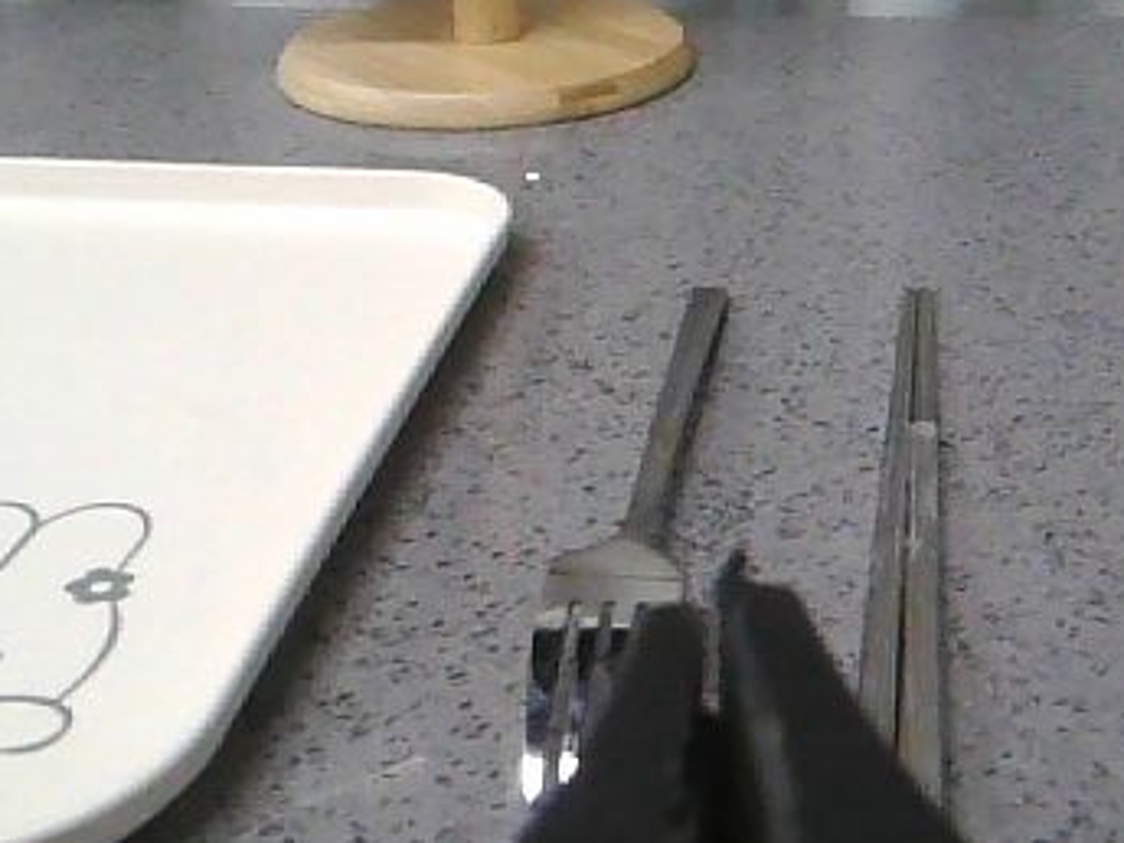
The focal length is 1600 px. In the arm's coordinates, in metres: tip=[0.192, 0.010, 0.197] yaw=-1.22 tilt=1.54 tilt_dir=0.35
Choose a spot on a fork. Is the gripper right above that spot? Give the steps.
Fork: at (642, 514)
Spot straight below the gripper: below the picture
Offset right in the picture: about -0.016 m
Offset up in the picture: about 0.174 m
Picture right, in the arm's axes = (cos(yaw), sin(yaw)) = (cos(-1.22), sin(-1.22)) = (0.344, -0.939)
Picture up, in the arm's axes = (-sin(yaw), cos(yaw)) = (0.939, 0.344)
Move = offset right * picture right + offset up * picture up = -0.016 * (0.344, -0.939) + 0.174 * (0.939, 0.344) = (0.158, 0.075) m
Target = tip + move = (0.192, 0.010) + (0.158, 0.075) = (0.350, 0.085) m
Length of the move = sqrt(0.158^2 + 0.075^2) = 0.175 m
Lined up (within 0.02 m)? 0.175 >= 0.02, so no
